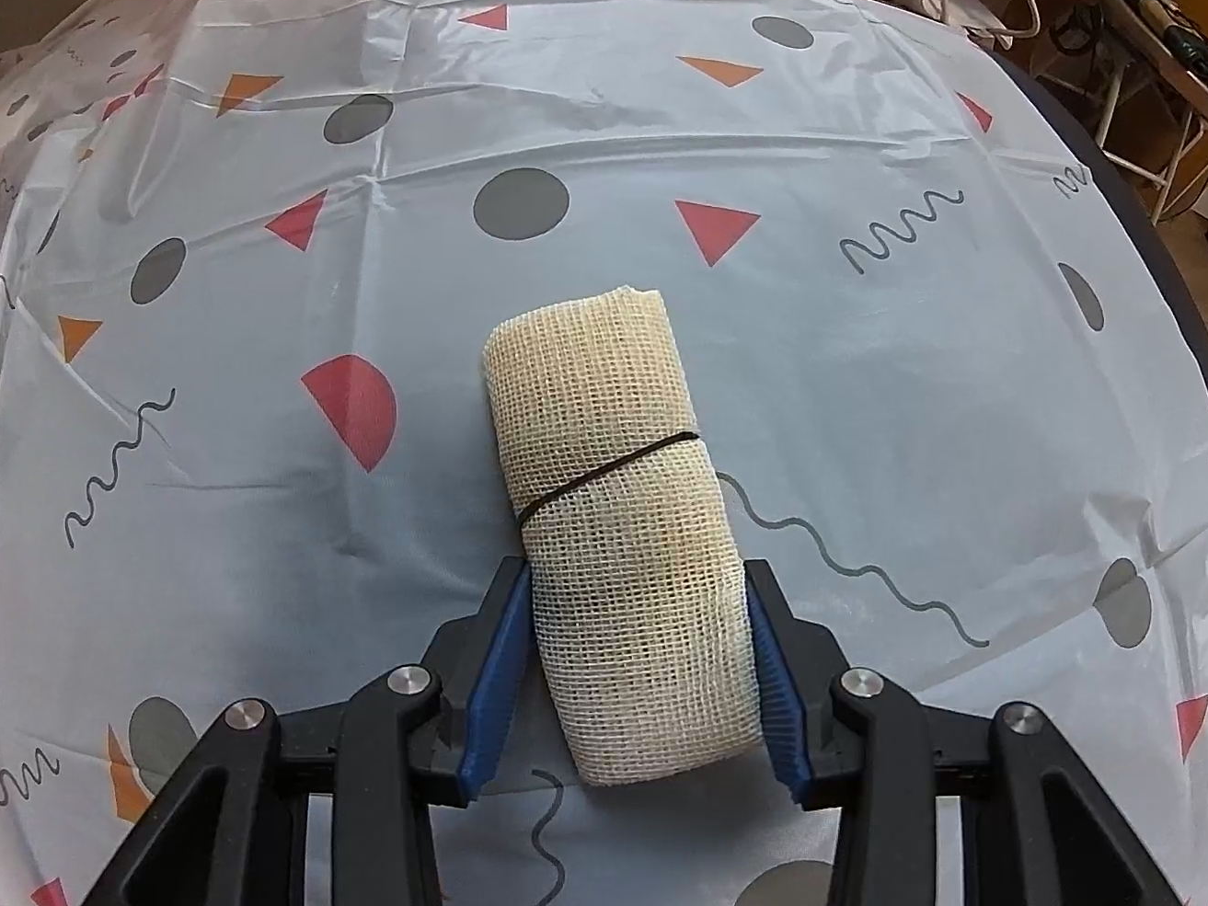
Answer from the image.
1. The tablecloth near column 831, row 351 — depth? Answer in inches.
It's 6.0 in away.
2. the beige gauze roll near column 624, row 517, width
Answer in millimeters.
Roughly 43 mm.
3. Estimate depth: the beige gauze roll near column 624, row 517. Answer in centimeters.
Somewhere near 11.0 cm.
